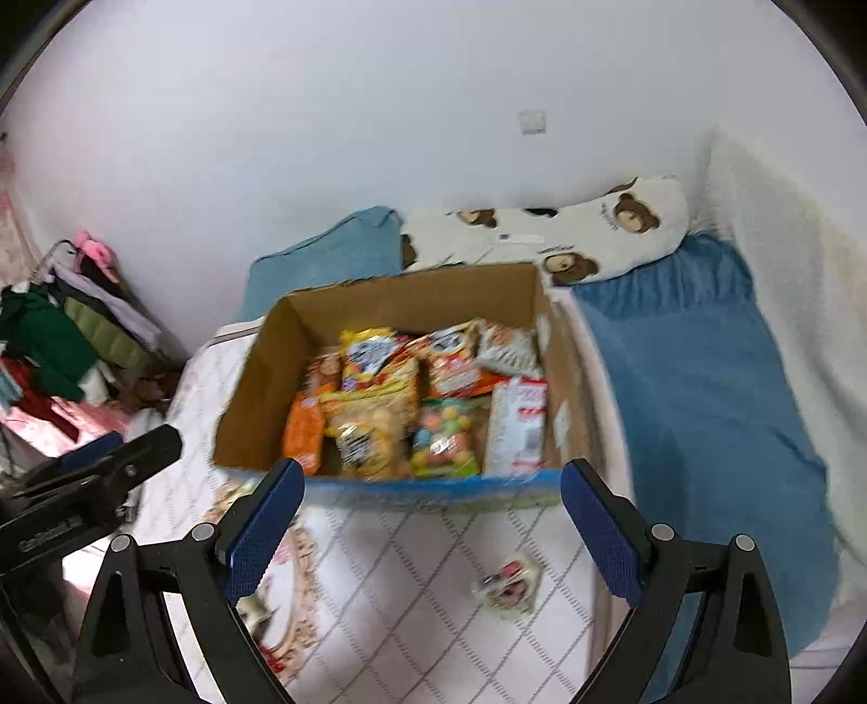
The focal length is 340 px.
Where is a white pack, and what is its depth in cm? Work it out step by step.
Location: (517, 427)
Edge pixels: (488, 425), (544, 431)
Span in the image = sqrt((544 - 488)^2 + (431 - 425)^2) = 56 px
Physical span ≈ 6.1 cm
Distance from the camera = focal length * physical span / span in the image = 340 * 6.1 / 56 = 37.0 cm
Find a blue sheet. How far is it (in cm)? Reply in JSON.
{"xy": [704, 379], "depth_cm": 64.8}
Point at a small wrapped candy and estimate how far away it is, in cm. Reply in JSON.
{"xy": [509, 587], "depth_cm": 27.3}
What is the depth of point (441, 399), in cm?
38.1
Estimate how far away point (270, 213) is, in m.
1.122
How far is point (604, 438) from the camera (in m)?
0.324
